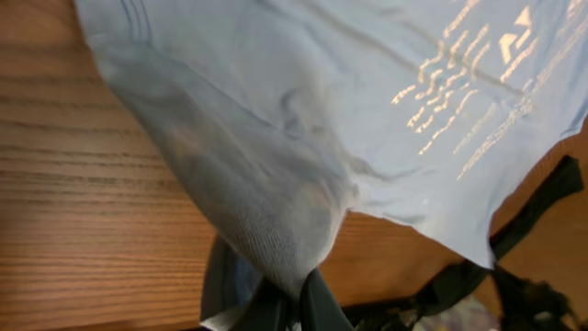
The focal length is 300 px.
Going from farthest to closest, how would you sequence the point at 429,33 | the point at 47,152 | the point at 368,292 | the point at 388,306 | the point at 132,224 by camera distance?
the point at 388,306 > the point at 368,292 > the point at 429,33 > the point at 132,224 > the point at 47,152

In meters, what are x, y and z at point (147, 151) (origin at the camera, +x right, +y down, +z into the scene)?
(-0.079, -0.008, 0.160)

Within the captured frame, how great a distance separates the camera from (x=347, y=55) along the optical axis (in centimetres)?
19.3

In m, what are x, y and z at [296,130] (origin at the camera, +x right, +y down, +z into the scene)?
(0.001, -0.025, 0.204)

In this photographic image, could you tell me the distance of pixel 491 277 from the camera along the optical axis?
516mm

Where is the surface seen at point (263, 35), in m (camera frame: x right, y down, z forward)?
(-0.017, -0.069, 0.157)

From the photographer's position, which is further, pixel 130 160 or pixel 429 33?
pixel 429 33

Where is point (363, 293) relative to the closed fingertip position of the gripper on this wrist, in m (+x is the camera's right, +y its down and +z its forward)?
(0.103, 0.157, 0.351)

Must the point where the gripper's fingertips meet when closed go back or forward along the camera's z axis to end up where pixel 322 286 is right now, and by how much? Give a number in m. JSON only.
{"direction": "back", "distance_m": 0.022}

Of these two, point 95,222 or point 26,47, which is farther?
point 95,222

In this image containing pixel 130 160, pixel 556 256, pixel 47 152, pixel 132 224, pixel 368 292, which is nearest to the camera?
pixel 47 152

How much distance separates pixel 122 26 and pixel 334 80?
12.4 cm

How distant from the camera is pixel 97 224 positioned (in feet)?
0.549

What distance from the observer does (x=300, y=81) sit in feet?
0.605

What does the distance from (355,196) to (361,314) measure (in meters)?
0.277

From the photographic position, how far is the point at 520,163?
0.490m

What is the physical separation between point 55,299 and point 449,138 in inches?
14.24

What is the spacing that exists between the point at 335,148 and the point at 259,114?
80mm

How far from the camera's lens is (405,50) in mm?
217

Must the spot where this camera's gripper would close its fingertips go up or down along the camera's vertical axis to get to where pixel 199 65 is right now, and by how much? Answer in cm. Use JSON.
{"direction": "up", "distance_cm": 8.4}

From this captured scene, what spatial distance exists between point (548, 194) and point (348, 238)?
61.6 cm

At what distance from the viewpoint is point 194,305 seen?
25.0 cm

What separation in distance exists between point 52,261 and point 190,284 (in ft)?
0.315

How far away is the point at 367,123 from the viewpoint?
0.241 m

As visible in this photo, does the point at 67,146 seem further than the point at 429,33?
No

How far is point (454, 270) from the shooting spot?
0.636 m

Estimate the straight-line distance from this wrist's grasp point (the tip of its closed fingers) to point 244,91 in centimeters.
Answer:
10.9
